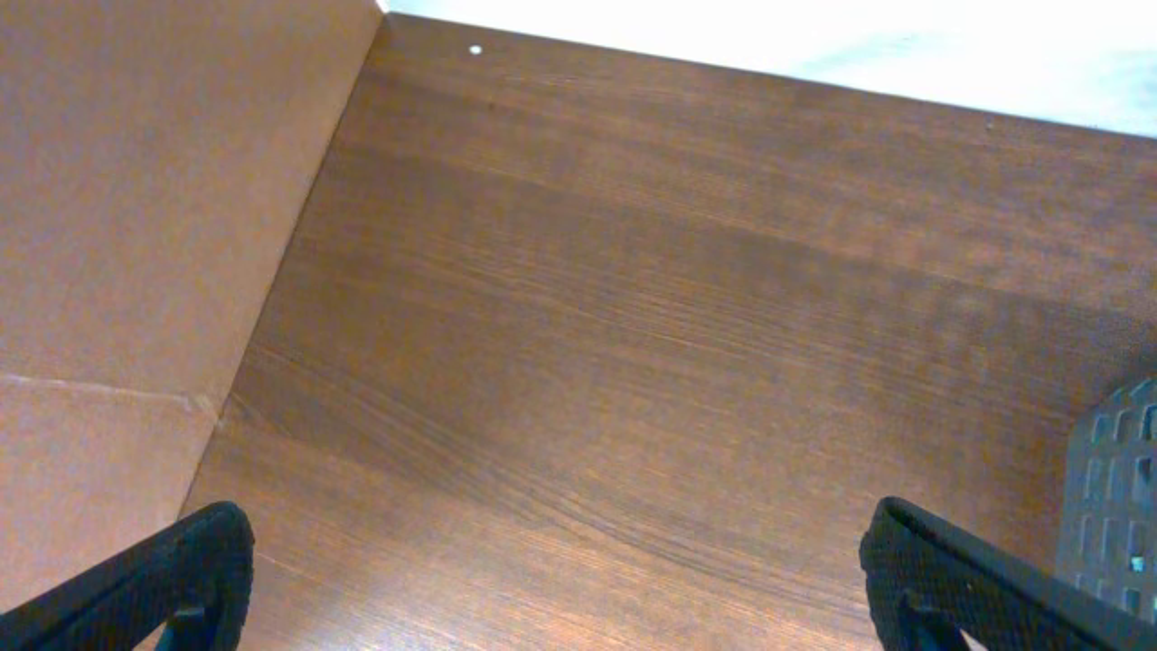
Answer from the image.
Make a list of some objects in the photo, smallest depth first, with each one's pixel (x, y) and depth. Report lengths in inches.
- gray plastic basket: [1107, 547]; 13.4 in
- brown cardboard box: [159, 161]; 16.0 in

